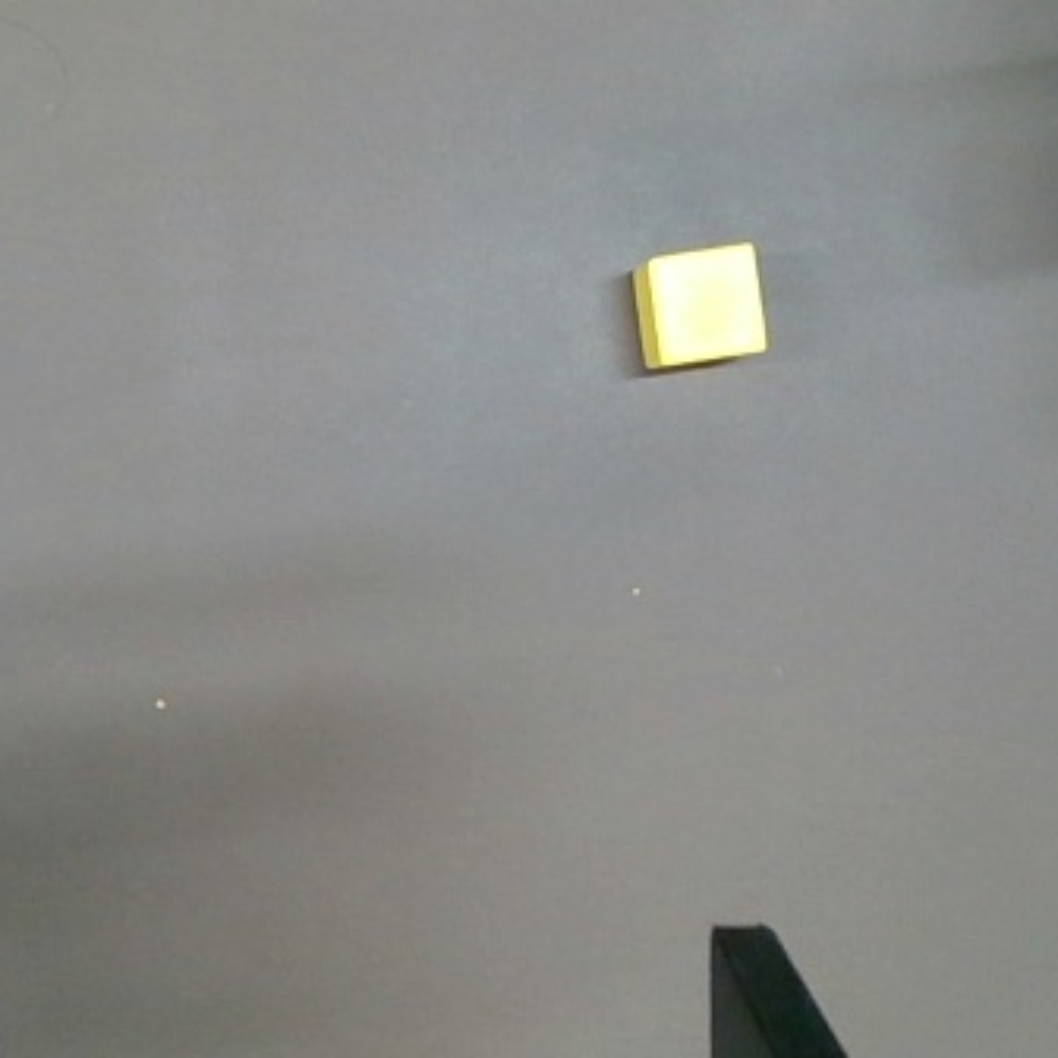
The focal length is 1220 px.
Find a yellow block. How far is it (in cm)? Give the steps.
Position in the image: (703, 307)
Edges: (633, 317), (763, 297)
Size in pixels = sqrt((763 - 633)**2 + (317 - 297)**2) = 132 px
Actual size ~ 6.0 cm
Depth = focal length * actual size / size in pixels = 1220 * 6.0 / 132 = 55.5 cm
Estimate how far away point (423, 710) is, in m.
0.61
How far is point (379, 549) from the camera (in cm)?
60.6
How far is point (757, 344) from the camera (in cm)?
55.3
